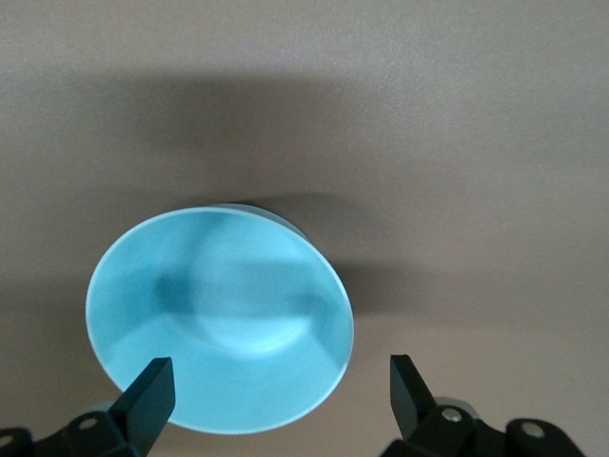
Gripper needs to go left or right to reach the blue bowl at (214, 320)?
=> With the gripper as reference, the blue bowl at (214, 320) sits to the left.
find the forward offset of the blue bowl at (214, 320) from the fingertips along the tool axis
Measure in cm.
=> The forward offset of the blue bowl at (214, 320) from the gripper's fingertips along the tool axis is 4.9 cm.
